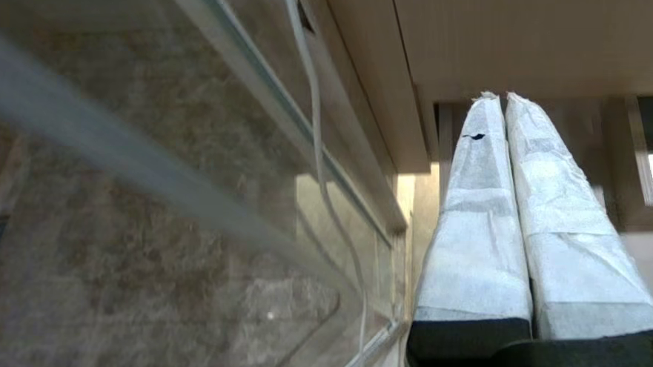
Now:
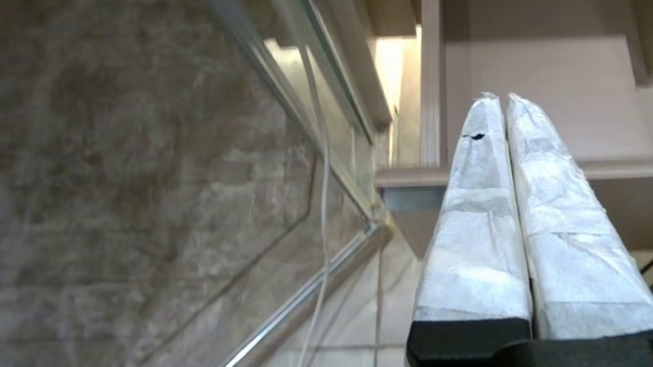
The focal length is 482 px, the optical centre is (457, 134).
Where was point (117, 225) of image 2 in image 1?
[177, 317]
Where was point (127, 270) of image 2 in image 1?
[187, 358]
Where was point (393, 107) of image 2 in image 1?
[410, 213]
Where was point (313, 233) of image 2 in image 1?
[343, 327]
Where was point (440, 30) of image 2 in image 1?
hidden
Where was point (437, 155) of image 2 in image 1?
hidden
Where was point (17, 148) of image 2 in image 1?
[87, 244]
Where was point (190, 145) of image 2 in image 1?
[235, 243]
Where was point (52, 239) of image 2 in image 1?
[122, 329]
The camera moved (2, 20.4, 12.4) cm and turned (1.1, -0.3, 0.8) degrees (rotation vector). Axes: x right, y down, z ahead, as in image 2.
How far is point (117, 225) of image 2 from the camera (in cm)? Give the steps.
Same point in image 1: (177, 317)
Lens distortion: small
With the camera's turn undone = (177, 317) rotated by (-1.1, 0.3, -0.8) degrees = (181, 331)
Shift in y = 331 - 225 = 106 px
Pixels from centre = 331 - 134 = 197 px
Depth = (focal length * move down - pixels from centre * move ahead) / shift = (482 * 20.4 - 197 * 12.4) / 106 = (9832.8 - 2442.8) / 106 = 7390 / 106 = 69.7 cm
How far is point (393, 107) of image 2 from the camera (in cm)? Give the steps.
Same point in image 1: (410, 213)
Lens distortion: small
With the camera's turn undone = (410, 213) rotated by (-1.1, 0.3, -0.8) degrees = (414, 223)
Shift in y = 223 - 107 = 116 px
Pixels from centre = 223 - 134 = 89 px
Depth = (focal length * move down - pixels from centre * move ahead) / shift = (482 * 20.4 - 89 * 12.4) / 116 = (9832.8 - 1103.6) / 116 = 8729.2 / 116 = 75.3 cm
